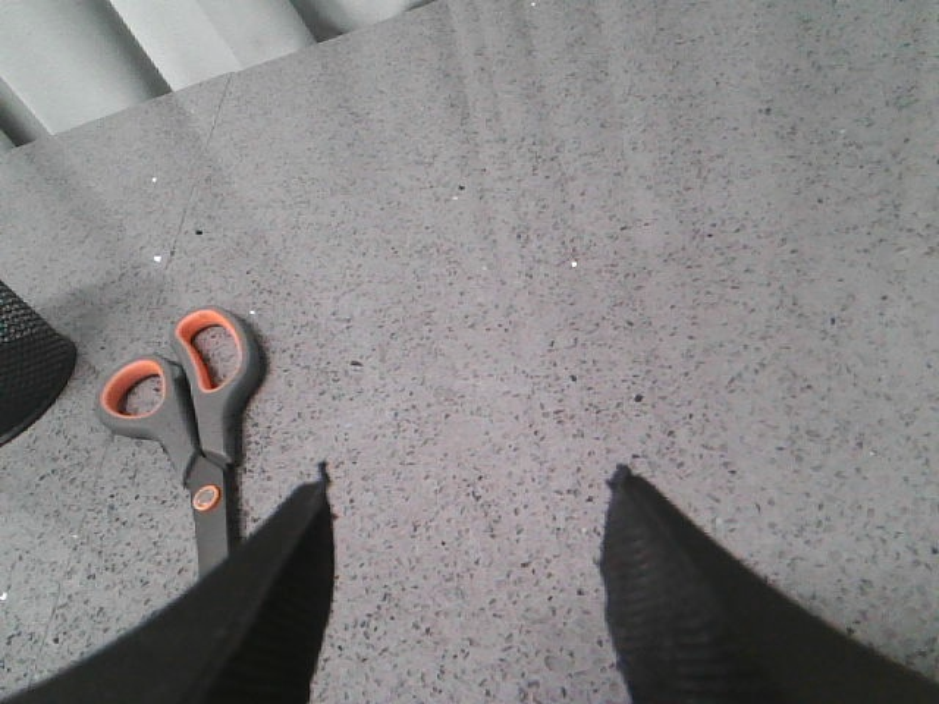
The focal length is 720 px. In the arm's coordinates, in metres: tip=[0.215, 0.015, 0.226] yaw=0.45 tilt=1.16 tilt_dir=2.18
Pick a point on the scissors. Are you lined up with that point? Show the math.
Scissors: at (194, 421)
Going straight down, the gripper lands: below the picture
Offset right in the picture ≈ -0.167 m
Offset up in the picture ≈ 0.140 m
Picture right, in the arm's axes = (cos(yaw), sin(yaw)) = (cos(0.45), sin(0.45)) = (0.900, 0.435)
Picture up, in the arm's axes = (-sin(yaw), cos(yaw)) = (-0.435, 0.900)
Move = offset right × picture right + offset up × picture up = -0.167 × (0.900, 0.435) + 0.140 × (-0.435, 0.900) = (-0.211, 0.053) m
Target = tip + move = (0.215, 0.015) + (-0.211, 0.053) = (0.004, 0.068) m
Distance to move = √((-0.211)² + 0.053²) = 0.218 m
Lined up (within 0.02 m)? 0.218 ≥ 0.02, so no
